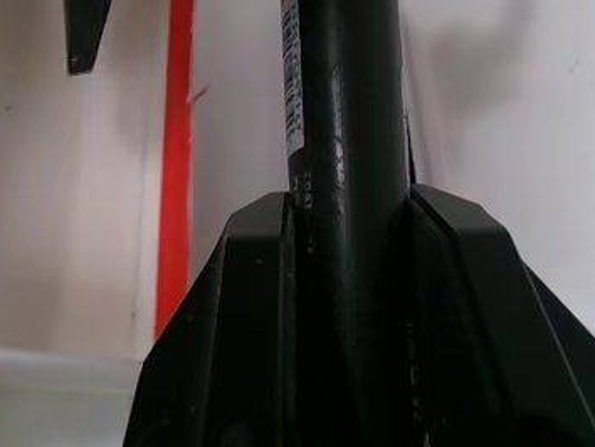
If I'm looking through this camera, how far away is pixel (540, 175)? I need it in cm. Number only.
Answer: 14.1
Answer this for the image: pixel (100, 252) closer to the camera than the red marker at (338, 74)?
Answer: no
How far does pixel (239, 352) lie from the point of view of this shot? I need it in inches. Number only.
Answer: 2.5
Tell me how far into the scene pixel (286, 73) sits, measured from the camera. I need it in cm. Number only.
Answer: 10.0
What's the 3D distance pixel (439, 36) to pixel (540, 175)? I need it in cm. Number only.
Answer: 5.0
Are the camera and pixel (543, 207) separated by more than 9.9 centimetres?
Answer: yes
